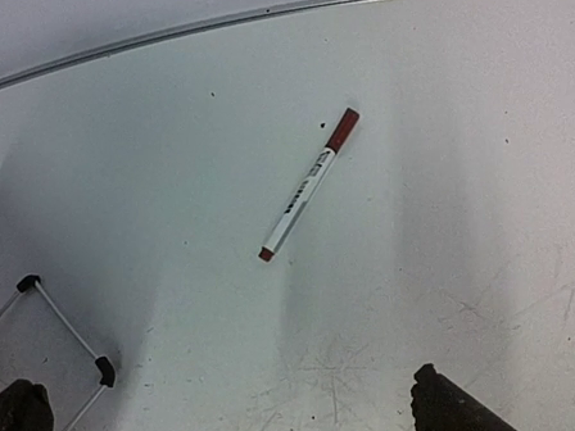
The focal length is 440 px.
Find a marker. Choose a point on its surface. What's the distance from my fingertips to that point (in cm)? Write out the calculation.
Where the fingertips would meet: at (236, 408), depth ≈ 9.4 cm
Marker: at (348, 121), depth ≈ 34.4 cm
Forward = object depth - fingertip depth = 34.4 - 9.4 = 25.0 cm
Right of the fingertips ≈ 9.5 cm
Down from the fingertips ≈ -10.5 cm
Distance = sqrt(forward^2 + right^2 + down^2) = sqrt(25.0^2 + 9.5^2 + (-10.5)^2) = 28.7 cm
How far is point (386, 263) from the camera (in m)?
0.288
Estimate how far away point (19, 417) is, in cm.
7.9
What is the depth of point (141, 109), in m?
0.459
